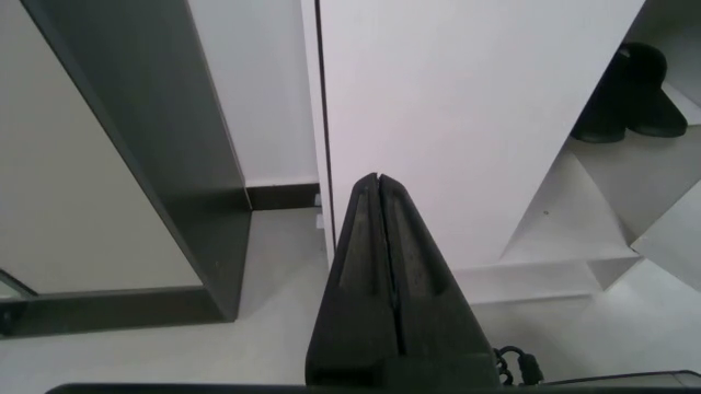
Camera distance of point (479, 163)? Roughly 40.3 centimeters.
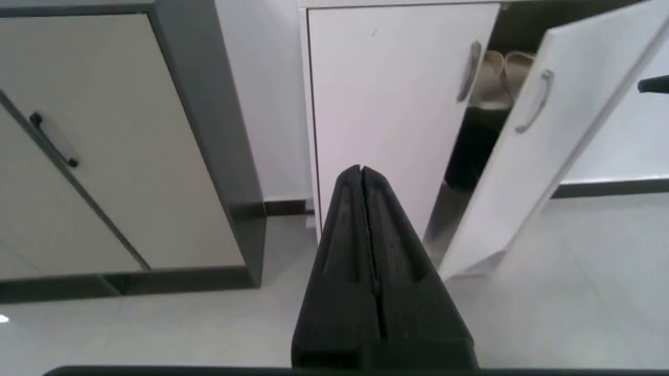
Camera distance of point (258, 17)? Roughly 72.4 centimeters.
